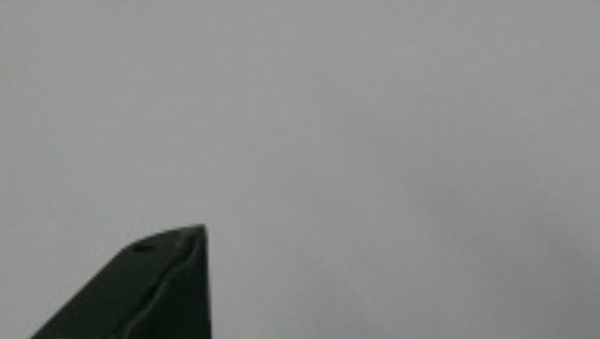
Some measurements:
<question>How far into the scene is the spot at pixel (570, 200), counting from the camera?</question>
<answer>18.1 cm</answer>
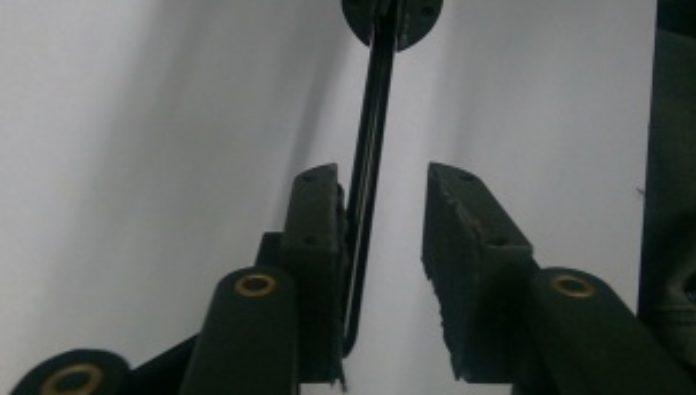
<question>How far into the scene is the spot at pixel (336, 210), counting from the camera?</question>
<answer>8.8 cm</answer>
